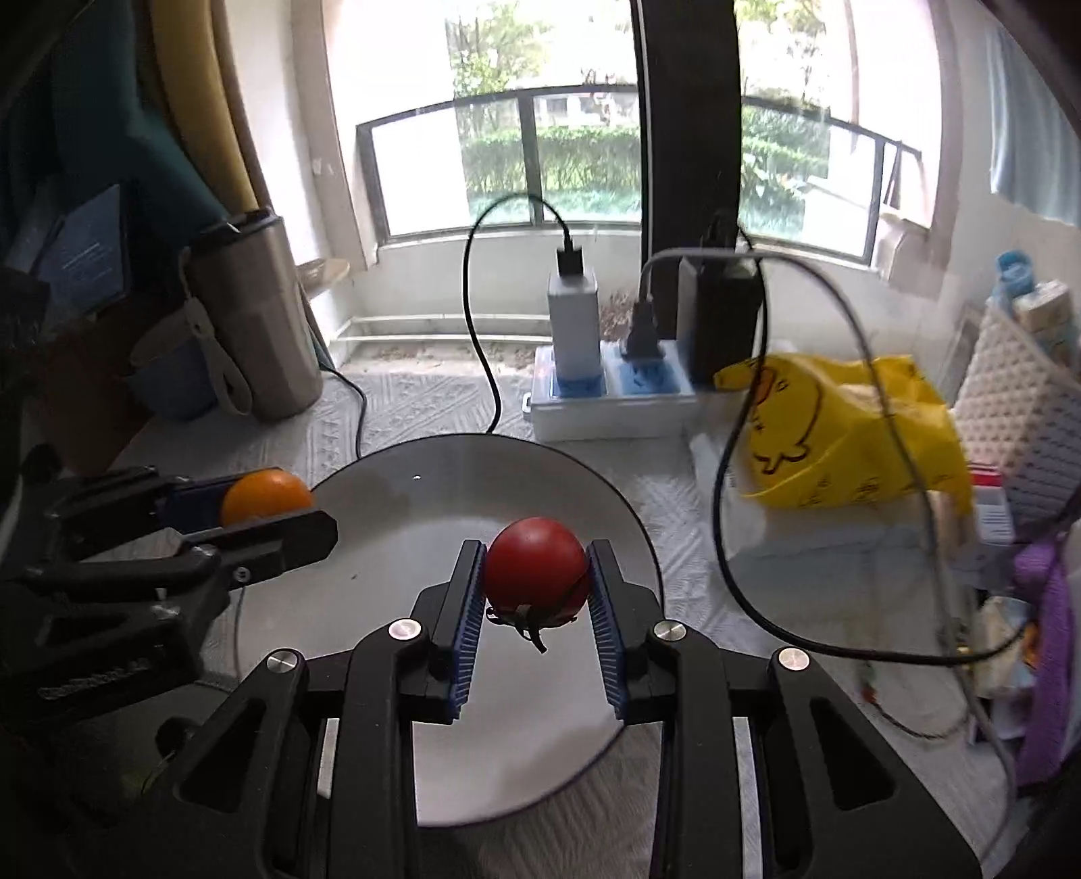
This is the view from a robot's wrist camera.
To bring the camera into contact with one of the white-and-blue power strip or the red tomato at (538, 572), which needs more travel?
the white-and-blue power strip
After turning the picture upside down, would the red tomato at (538, 572) end up nearer the bottom edge than the white-and-blue power strip?
no
With a depth crop keeping only points farther than some threshold, which of the red tomato at (538, 572) or the white-and-blue power strip could be kept while the other is removed?
the white-and-blue power strip
Suppose you tipped the photo onto its side so its top edge faced right. Which of the red tomato at (538, 572) or the white-and-blue power strip would sit nearer the left edge?
the red tomato
